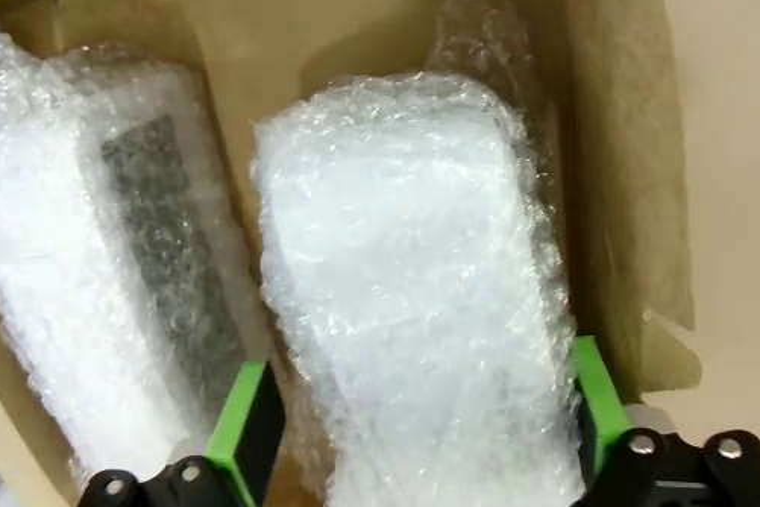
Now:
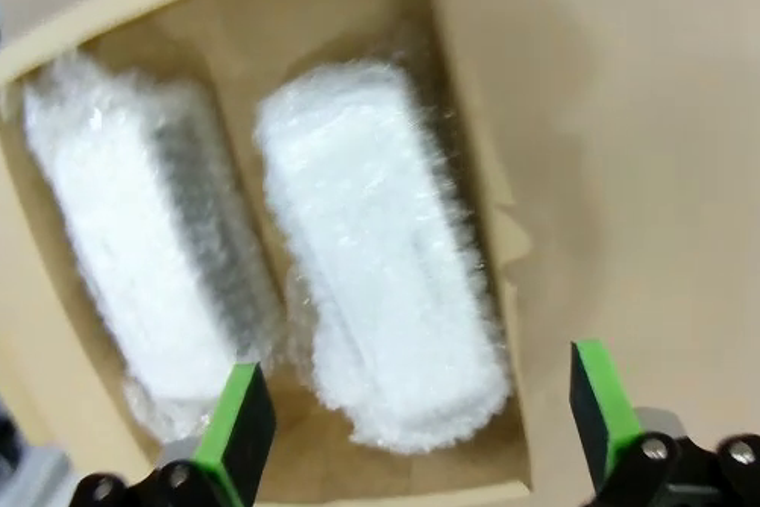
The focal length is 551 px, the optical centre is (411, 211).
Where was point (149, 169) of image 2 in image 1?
[94, 205]
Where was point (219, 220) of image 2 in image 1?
[201, 272]
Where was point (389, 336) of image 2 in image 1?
[451, 494]
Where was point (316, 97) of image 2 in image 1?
[378, 131]
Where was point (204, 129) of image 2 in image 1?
[186, 134]
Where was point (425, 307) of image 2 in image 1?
[512, 461]
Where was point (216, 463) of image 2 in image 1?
on the gripper
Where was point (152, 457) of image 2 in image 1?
out of view
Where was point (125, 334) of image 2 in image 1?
[67, 422]
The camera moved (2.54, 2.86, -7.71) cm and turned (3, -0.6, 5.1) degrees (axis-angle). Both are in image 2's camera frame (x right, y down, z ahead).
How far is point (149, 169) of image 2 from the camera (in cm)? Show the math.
Match in image 1: (94, 205)
Lens distortion: too large to triangulate
Depth by eye ≈ 19.7 cm
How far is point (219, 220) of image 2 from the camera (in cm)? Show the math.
Match in image 1: (201, 272)
Lens distortion: too large to triangulate
Depth by eye ≈ 23.9 cm
